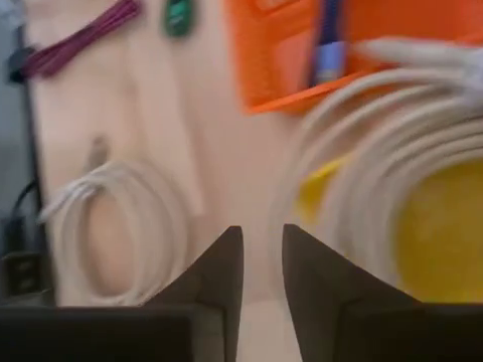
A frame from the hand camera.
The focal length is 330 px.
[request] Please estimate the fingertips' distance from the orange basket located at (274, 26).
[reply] About 8.2 inches
